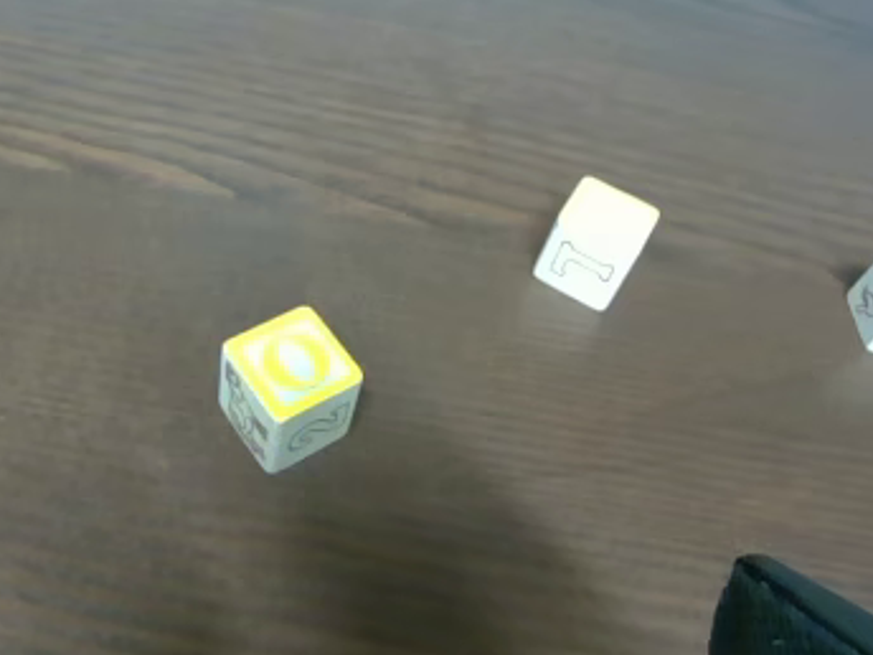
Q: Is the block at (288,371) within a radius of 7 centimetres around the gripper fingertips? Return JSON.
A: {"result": false}
